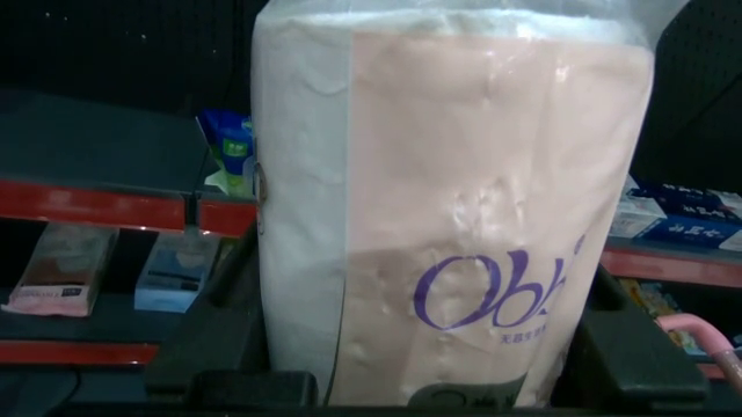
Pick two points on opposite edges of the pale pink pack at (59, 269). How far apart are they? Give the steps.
Physical span ≈ 12.7 cm
Opposite edges: (30, 260), (98, 282)
Span in the image = √((98 − 30)² + (282 − 260)²) = 71 px
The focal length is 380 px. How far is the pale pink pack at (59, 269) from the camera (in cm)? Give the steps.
Distance = focal length × physical span / span in the image = 380 × 12.7 / 71 = 68.0 cm
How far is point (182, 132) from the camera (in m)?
0.470
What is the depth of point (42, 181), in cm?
37.4
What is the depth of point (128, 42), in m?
0.559
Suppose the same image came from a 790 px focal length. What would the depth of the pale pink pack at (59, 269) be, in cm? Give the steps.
Distance = focal length × physical span / span in the image = 790 × 12.7 / 71 = 141.3 cm
